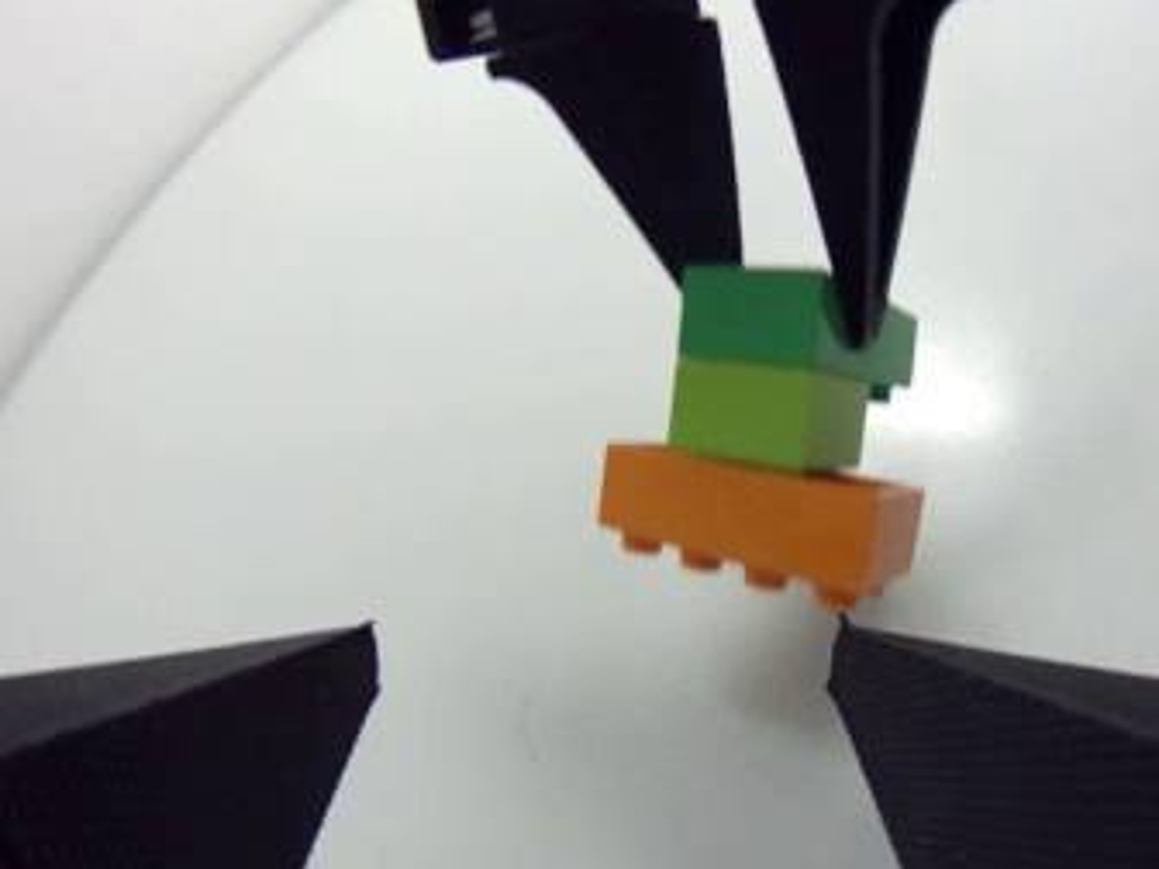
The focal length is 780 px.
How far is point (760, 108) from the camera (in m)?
0.366
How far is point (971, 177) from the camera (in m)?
0.293
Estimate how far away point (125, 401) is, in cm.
41.8
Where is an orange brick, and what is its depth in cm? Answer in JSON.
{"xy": [764, 525], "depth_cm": 14.6}
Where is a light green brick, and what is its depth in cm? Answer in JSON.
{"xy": [764, 408], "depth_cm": 14.7}
